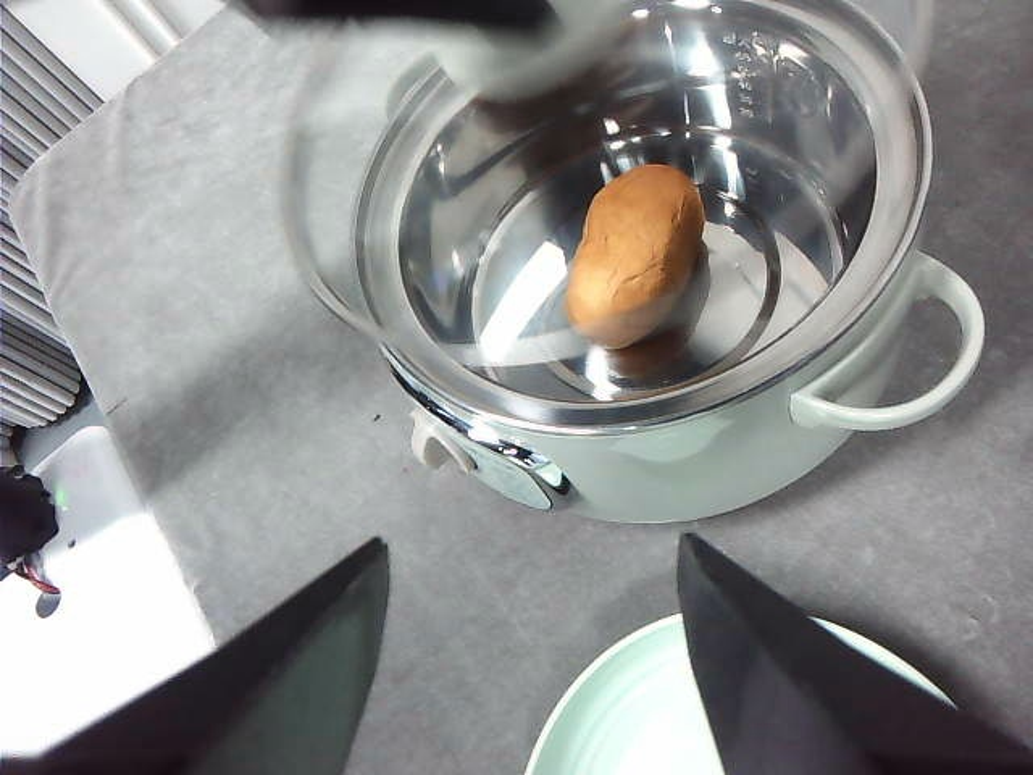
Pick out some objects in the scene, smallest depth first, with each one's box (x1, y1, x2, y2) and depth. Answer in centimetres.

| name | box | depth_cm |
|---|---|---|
| brown potato | [567, 165, 704, 349] | 32.5 |
| light green plate | [525, 615, 949, 775] | 33.3 |

